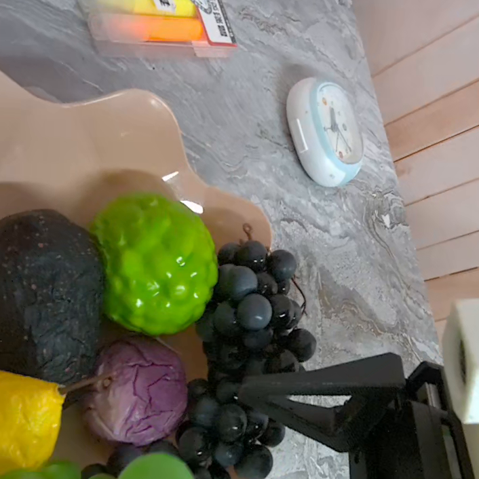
The side of the image the bumpy lime-green ball must move toward to reach the clock is the right.
Considering only the image's vertical axis, the way the bumpy lime-green ball lies from the clock is down.
the clock is the destination; in depth from the camera, the bumpy lime-green ball goes farther
